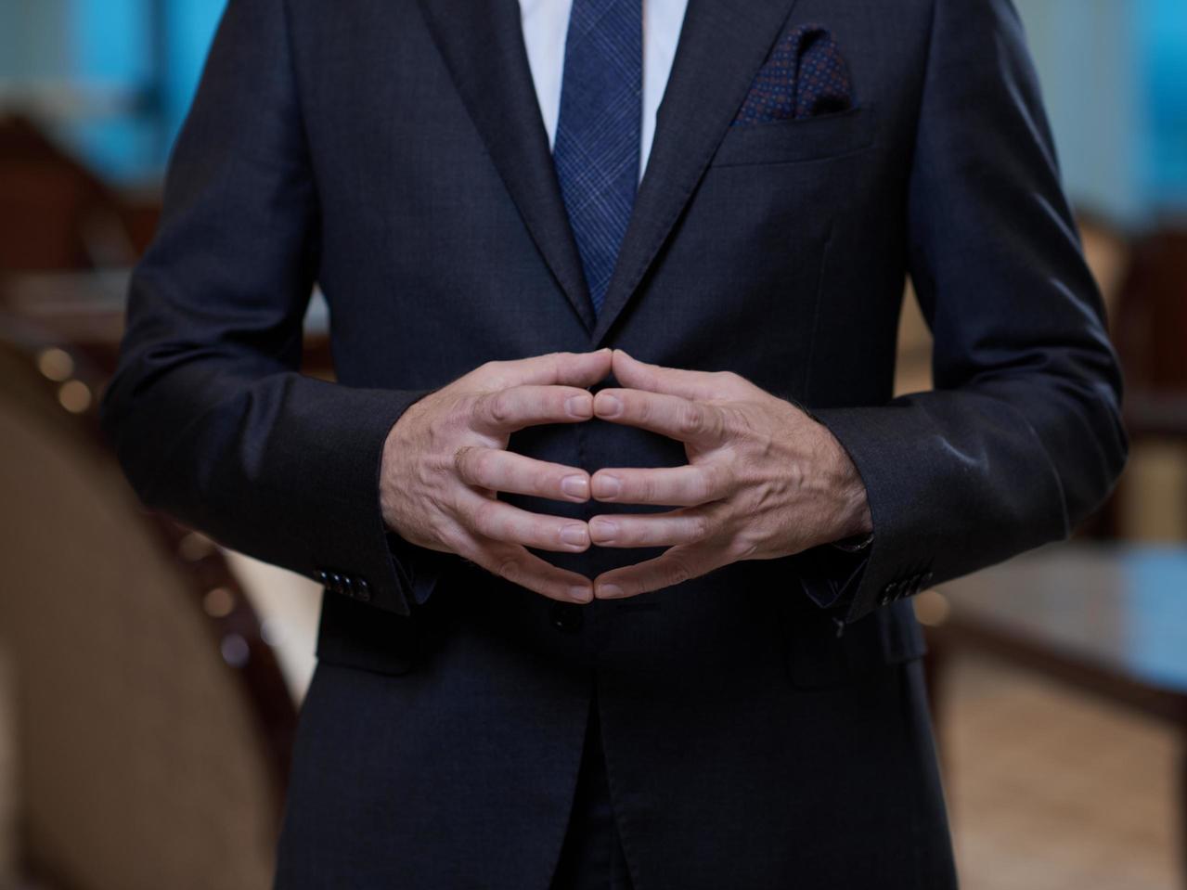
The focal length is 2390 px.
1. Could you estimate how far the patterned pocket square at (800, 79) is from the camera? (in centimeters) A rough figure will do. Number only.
163
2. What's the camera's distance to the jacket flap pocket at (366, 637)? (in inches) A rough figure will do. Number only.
65
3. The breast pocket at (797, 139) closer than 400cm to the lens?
yes
